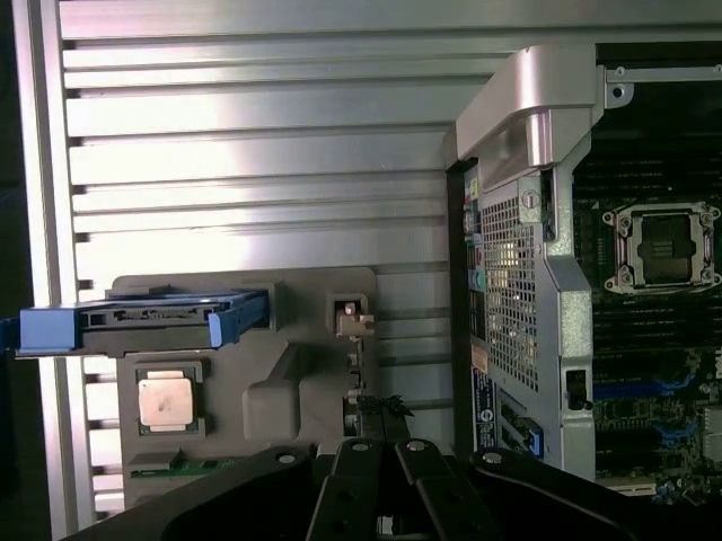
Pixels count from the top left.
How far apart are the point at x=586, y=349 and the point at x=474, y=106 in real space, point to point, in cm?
approx. 16.3 cm

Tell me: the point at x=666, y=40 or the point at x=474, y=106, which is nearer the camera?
the point at x=474, y=106

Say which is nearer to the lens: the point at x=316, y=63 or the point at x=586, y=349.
the point at x=586, y=349

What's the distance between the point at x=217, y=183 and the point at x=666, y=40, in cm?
approx. 40.5 cm

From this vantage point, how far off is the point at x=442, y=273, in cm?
approx. 38.3 cm

